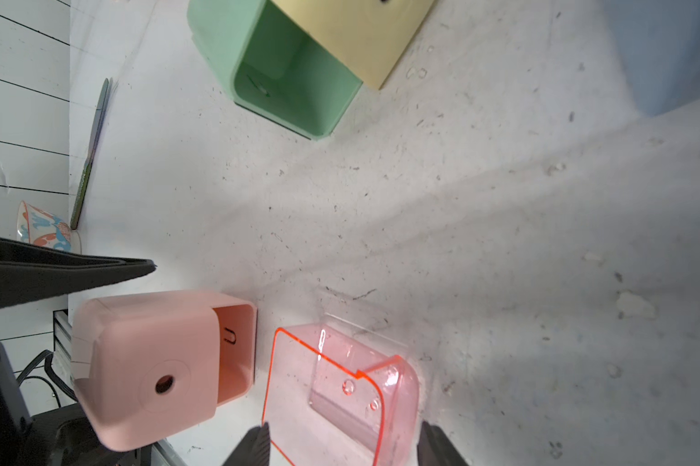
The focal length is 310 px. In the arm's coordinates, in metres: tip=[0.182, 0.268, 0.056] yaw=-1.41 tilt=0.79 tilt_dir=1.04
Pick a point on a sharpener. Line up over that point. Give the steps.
Sharpener: at (148, 369)
Going straight down, the gripper lands at: (407, 399)
Offset right in the picture ≈ -0.091 m
Offset up in the picture ≈ 0.009 m
Picture right, in the arm's axes = (cos(yaw), sin(yaw)) = (cos(-1.41), sin(-1.41)) = (0.160, -0.987)
Picture up, in the arm's axes = (-sin(yaw), cos(yaw)) = (0.987, 0.160)
Move = offset right · picture right + offset up · picture up = -0.091 · (0.160, -0.987) + 0.009 · (0.987, 0.160) = (-0.006, 0.091) m
New position = tip + move = (0.182, 0.268) + (-0.006, 0.091) = (0.176, 0.359) m
Distance to move = √((-0.006)² + 0.091²) = 0.091 m
Lined up before the move (within 0.02 m)? 0.091 ≥ 0.02, so no
